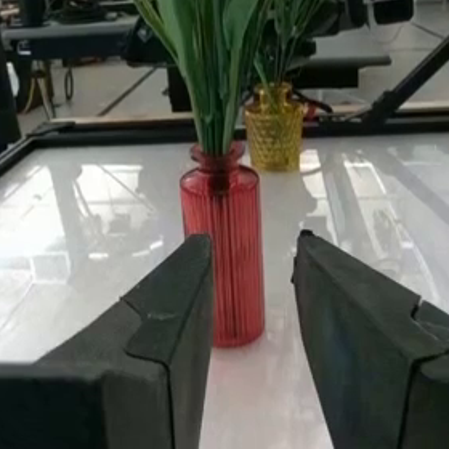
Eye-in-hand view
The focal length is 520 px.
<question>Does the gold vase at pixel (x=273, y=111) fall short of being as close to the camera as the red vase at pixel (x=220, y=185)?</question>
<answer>yes</answer>
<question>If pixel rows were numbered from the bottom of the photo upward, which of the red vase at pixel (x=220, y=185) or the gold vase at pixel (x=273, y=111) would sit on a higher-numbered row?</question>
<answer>the gold vase</answer>
